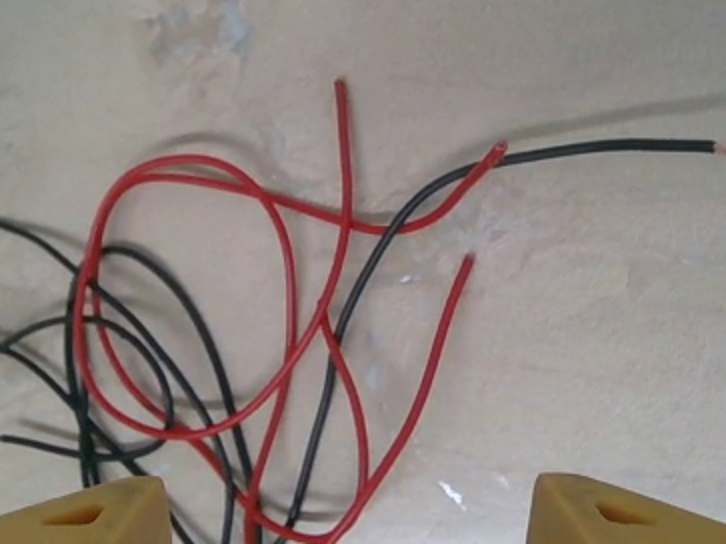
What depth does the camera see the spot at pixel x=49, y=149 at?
12.4 inches
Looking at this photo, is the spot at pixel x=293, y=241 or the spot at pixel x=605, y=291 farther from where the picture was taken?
the spot at pixel x=293, y=241
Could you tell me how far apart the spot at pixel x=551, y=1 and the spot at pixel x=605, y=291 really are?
3.5 inches
